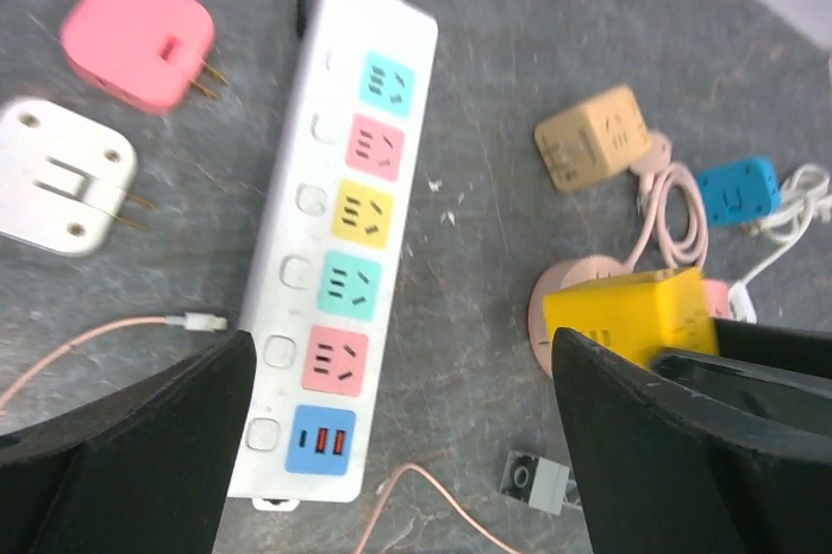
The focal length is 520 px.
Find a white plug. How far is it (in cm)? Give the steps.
Position in the image: (44, 189)
Edge pixels: (19, 239), (76, 113)
Apparent span = √((76 - 19)² + (239 - 113)²) = 138 px
Real span ≈ 6.5 cm
Distance from the camera = focal length · real span / apparent span = 520 · 6.5 / 138 = 24.5 cm
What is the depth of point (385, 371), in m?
0.32
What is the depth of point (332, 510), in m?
0.30
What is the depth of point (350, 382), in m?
0.28
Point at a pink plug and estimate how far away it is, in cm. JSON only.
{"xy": [139, 41], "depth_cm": 25.8}
